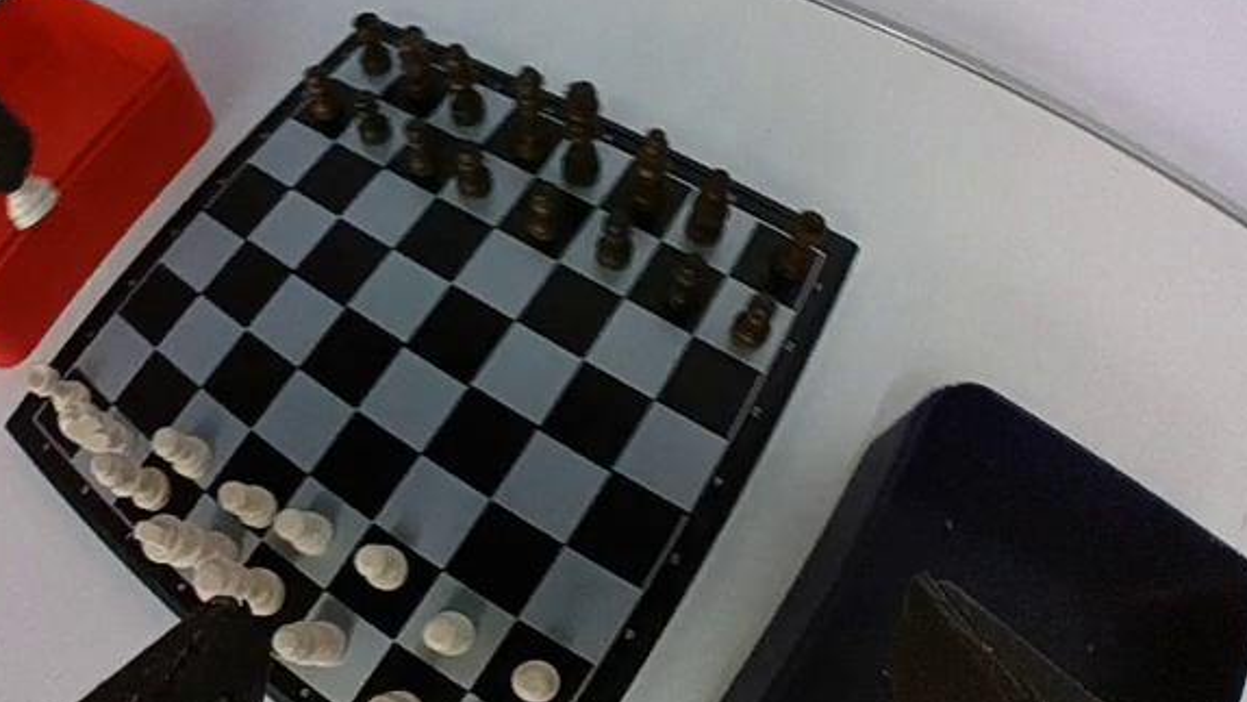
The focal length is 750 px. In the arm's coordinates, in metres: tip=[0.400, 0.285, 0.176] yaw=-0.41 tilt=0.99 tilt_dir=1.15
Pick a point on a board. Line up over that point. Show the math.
Board: at (498, 407)
Going straight down, the gripper lands at: (576, 657)
Gap right in the image ~ -0.027 m
Gap up in the image ~ 0.093 m
Image right, in the arm's axes = (cos(yaw), sin(yaw)) = (cos(-0.41), sin(-0.41)) = (0.917, -0.399)
Image up, in the arm's axes = (-sin(yaw), cos(yaw)) = (0.399, 0.917)
Move = gap right * image right + gap up * image up = -0.027 * (0.917, -0.399) + 0.093 * (0.399, 0.917) = (0.012, 0.096) m
Goal = tip + move = (0.400, 0.285) + (0.012, 0.096) = (0.412, 0.381) m
Distance to move = sqrt(0.012**2 + 0.096**2) = 0.097 m
Already lined up (within 0.02 m)? 0.097 >= 0.02, so no
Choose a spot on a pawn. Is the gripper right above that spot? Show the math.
Pawn: at (754, 320)
Going straight down, the gripper lands at: (576, 657)
Gap right in the image ~ 0.070 m
Gap up in the image ~ 0.119 m
Image right, in the arm's axes = (cos(yaw), sin(yaw)) = (cos(-0.41), sin(-0.41)) = (0.917, -0.399)
Image up, in the arm's axes = (-sin(yaw), cos(yaw)) = (0.399, 0.917)
Move = gap right * image right + gap up * image up = 0.070 * (0.917, -0.399) + 0.119 * (0.399, 0.917) = (0.112, 0.081) m
Goal = tip + move = (0.400, 0.285) + (0.112, 0.081) = (0.512, 0.366) m
Distance to move = sqrt(0.112**2 + 0.081**2) = 0.138 m
Lined up (within 0.02 m)? 0.138 >= 0.02, so no
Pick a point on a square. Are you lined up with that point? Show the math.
Square: at (411, 400)
Going straight down, the gripper lands at: (576, 657)
Gap right in the image ~ -0.061 m
Gap up in the image ~ 0.096 m
Image right, in the arm's axes = (cos(yaw), sin(yaw)) = (cos(-0.41), sin(-0.41)) = (0.917, -0.399)
Image up, in the arm's axes = (-sin(yaw), cos(yaw)) = (0.399, 0.917)
Move = gap right * image right + gap up * image up = -0.061 * (0.917, -0.399) + 0.096 * (0.399, 0.917) = (-0.018, 0.112) m
Goal = tip + move = (0.400, 0.285) + (-0.018, 0.112) = (0.382, 0.397) m
Distance to move = sqrt((-0.018)**2 + 0.112**2) = 0.113 m
Lined up (within 0.02 m)? 0.113 >= 0.02, so no
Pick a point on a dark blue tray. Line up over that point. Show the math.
Dark blue tray: at (972, 494)
Going straight down, the gripper lands at: (576, 657)
Gap right in the image ~ 0.162 m
Gap up in the image ~ 0.050 m
Image right, in the arm's axes = (cos(yaw), sin(yaw)) = (cos(-0.41), sin(-0.41)) = (0.917, -0.399)
Image up, in the arm's axes = (-sin(yaw), cos(yaw)) = (0.399, 0.917)
Move = gap right * image right + gap up * image up = 0.162 * (0.917, -0.399) + 0.050 * (0.399, 0.917) = (0.169, -0.019) m
Goal = tip + move = (0.400, 0.285) + (0.169, -0.019) = (0.569, 0.266) m
Distance to move = sqrt(0.169**2 + (-0.019)**2) = 0.170 m
Already lined up (within 0.02 m)? 0.170 >= 0.02, so no
